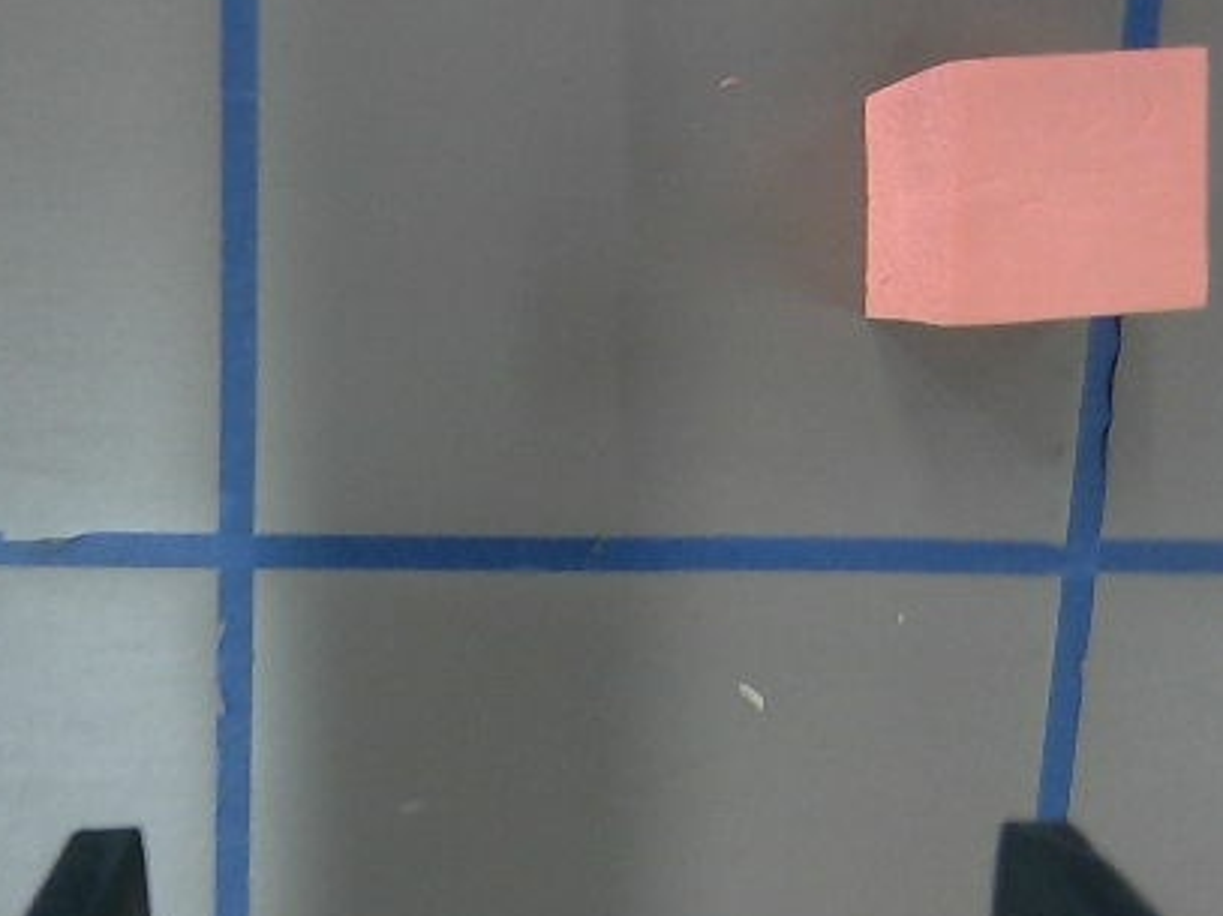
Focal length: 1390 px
The estimated width of the orange block @ (1038, 184) is 3.2 inches.
Looking through the camera, the orange block @ (1038, 184) is about 12.7 inches away.
